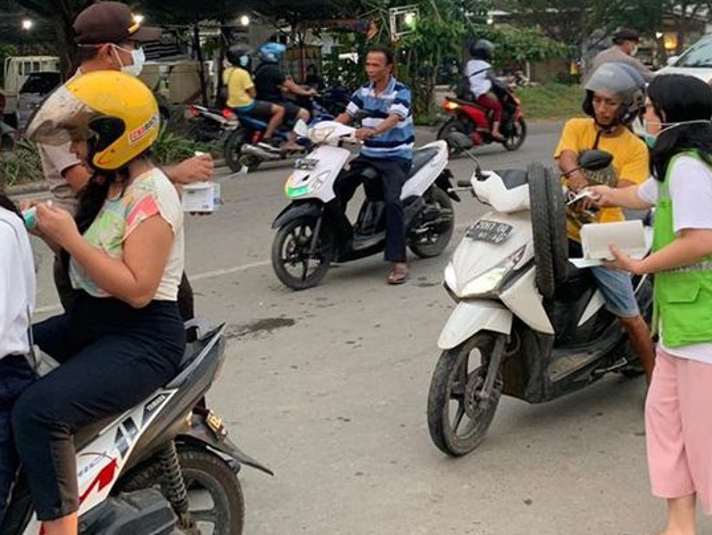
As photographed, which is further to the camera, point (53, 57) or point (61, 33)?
point (53, 57)

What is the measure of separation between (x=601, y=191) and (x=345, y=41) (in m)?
14.8

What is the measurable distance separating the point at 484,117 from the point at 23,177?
564cm

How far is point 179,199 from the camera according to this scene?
2641mm

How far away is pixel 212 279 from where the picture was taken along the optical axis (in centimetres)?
683

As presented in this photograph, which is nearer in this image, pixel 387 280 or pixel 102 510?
pixel 102 510

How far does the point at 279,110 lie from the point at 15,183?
10.7ft

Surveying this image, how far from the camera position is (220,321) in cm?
582

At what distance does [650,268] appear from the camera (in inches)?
116

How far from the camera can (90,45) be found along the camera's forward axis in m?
3.55

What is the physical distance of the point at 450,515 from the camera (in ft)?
11.3

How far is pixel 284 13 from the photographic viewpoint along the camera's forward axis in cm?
1785

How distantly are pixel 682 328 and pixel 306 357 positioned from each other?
2.53 meters

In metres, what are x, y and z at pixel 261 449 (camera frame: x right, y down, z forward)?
(-0.38, 0.74, 4.05)

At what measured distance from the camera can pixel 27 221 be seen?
2533 millimetres

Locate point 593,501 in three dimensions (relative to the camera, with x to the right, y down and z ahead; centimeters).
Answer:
(85, 84, 352)

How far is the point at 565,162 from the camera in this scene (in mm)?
4311

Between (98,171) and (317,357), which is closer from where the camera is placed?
(98,171)

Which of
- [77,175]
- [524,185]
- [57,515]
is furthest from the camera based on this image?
[524,185]

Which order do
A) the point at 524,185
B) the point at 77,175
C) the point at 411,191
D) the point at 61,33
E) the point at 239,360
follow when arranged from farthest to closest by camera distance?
the point at 61,33
the point at 411,191
the point at 239,360
the point at 524,185
the point at 77,175

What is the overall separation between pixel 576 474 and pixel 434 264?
137 inches

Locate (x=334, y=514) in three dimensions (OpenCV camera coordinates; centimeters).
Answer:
(-7, 87, 348)

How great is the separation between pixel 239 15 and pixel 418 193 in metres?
11.9
